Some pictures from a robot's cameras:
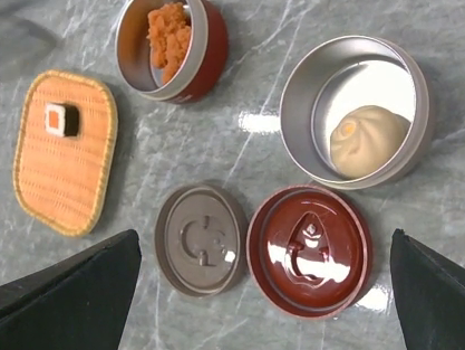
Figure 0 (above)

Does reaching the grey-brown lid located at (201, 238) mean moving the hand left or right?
left
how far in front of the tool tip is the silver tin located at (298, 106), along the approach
20.6 centimeters
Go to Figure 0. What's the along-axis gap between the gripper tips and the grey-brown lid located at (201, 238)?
17.1 centimeters
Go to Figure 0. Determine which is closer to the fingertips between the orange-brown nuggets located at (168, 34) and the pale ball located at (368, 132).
the pale ball
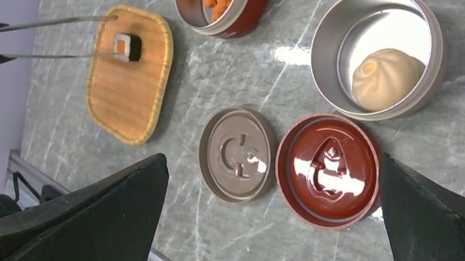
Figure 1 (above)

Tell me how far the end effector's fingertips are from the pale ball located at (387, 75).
18.9 centimeters
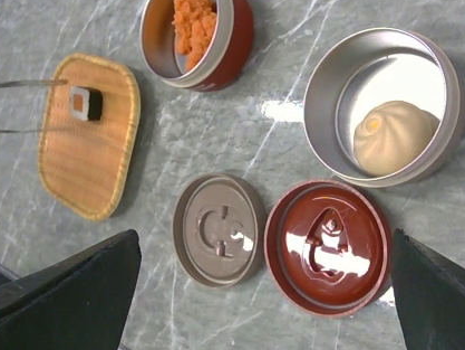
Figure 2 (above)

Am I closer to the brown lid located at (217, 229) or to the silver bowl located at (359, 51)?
the silver bowl
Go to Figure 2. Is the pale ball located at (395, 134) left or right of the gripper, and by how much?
8.5 centimeters to the right
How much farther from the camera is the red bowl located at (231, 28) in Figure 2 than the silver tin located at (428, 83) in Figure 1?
10.9 centimeters
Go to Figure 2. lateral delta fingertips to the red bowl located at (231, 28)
4.0 centimeters to the left
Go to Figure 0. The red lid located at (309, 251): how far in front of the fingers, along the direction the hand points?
12.5 centimeters
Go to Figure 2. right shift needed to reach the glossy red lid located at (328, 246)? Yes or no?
yes
